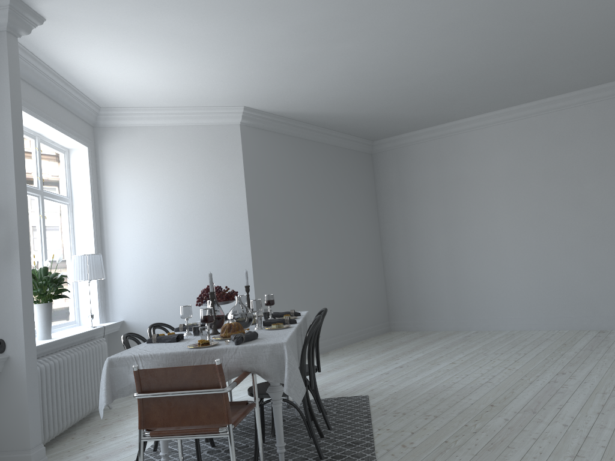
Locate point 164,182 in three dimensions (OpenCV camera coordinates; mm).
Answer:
(-1753, -592, 6519)

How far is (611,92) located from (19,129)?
7.19 metres

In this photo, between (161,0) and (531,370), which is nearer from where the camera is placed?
(161,0)

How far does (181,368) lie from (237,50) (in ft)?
11.0

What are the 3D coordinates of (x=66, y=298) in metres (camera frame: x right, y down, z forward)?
(-2.64, 0.75, 5.84)

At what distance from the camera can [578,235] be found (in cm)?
757

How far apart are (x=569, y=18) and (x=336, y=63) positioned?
226 centimetres

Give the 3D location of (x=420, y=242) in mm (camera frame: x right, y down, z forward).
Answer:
(1905, 208, 9009)

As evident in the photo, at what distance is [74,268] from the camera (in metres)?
5.45

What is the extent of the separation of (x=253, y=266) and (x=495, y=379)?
312 centimetres

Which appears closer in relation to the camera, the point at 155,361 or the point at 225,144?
the point at 155,361

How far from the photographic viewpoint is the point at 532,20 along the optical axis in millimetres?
4996

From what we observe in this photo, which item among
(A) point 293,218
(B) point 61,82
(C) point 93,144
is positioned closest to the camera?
(B) point 61,82

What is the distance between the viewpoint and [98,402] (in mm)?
5143

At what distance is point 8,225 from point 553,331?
704cm

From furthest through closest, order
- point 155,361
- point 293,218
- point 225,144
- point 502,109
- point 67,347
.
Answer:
point 502,109 > point 293,218 > point 225,144 > point 67,347 > point 155,361

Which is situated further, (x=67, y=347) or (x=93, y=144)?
(x=93, y=144)

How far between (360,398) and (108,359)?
2586mm

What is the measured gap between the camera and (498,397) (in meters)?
4.52

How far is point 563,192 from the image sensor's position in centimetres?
768

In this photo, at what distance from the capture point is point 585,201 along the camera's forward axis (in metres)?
7.51

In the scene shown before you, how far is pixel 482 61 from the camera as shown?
595cm

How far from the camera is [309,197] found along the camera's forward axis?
788cm
